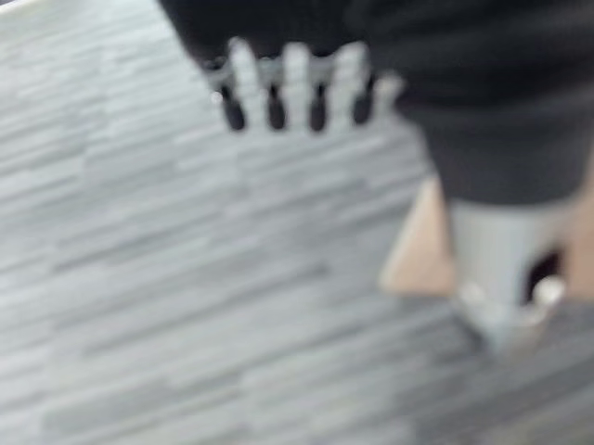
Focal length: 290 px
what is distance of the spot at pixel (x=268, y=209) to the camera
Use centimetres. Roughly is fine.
56
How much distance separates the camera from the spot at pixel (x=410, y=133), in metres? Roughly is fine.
0.60
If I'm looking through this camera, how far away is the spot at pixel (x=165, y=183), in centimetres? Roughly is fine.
63
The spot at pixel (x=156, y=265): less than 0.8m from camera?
yes
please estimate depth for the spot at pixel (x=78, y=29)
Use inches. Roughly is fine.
45
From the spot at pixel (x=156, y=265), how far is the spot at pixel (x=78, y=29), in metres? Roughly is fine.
1.26
